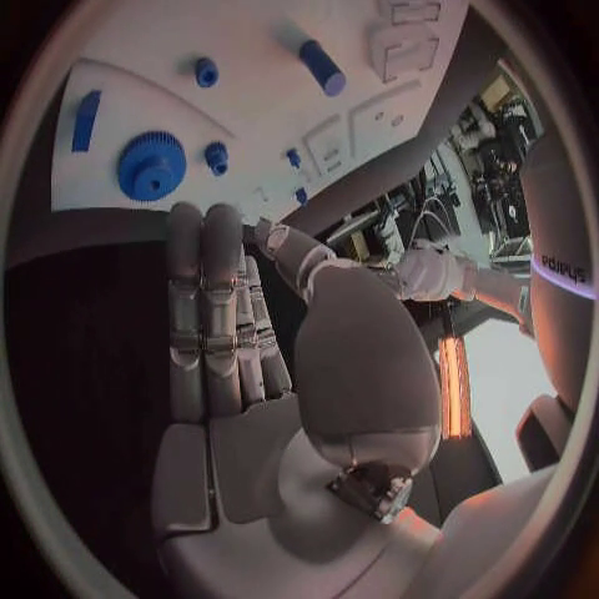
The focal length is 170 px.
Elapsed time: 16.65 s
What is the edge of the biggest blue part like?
It is ringed with small teeth.
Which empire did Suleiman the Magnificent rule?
The Ottoman Empire
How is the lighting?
Dim and uneven, with dark edges.
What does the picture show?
A grey robot hand reaches toward a white board with blue gears and other blue parts, with a cluttered room in the background.
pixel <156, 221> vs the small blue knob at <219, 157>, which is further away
Pixel <156, 221>
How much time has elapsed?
16.65 s
